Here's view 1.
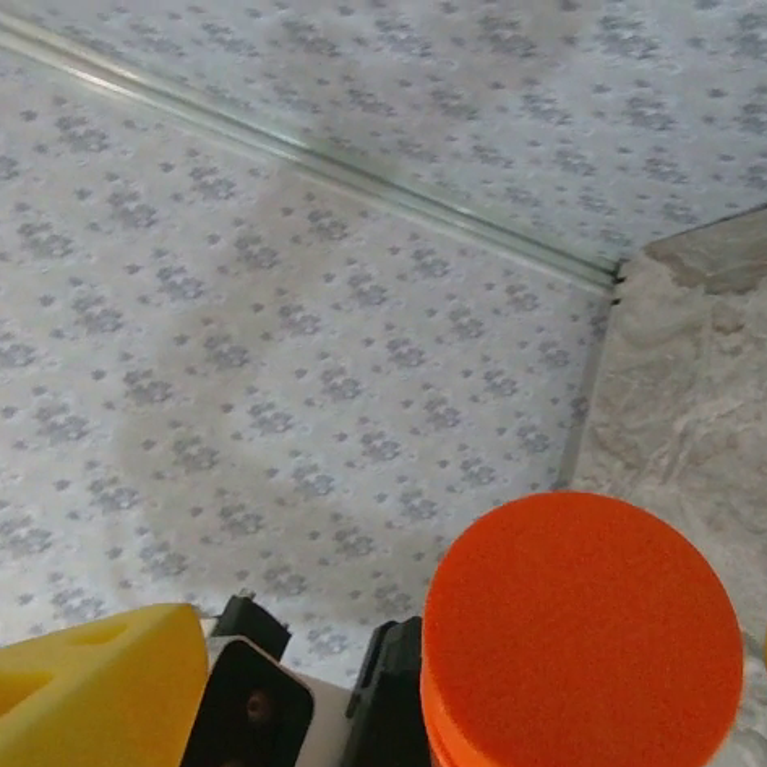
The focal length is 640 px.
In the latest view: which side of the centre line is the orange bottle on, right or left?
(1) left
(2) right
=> 2
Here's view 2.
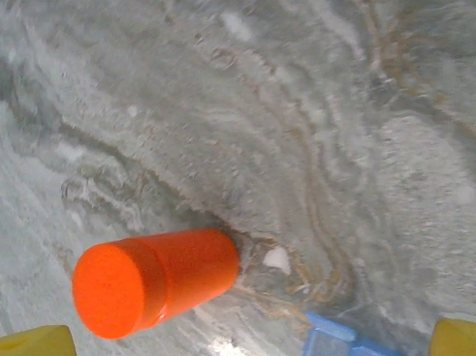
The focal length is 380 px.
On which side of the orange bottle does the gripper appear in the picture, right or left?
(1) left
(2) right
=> 2
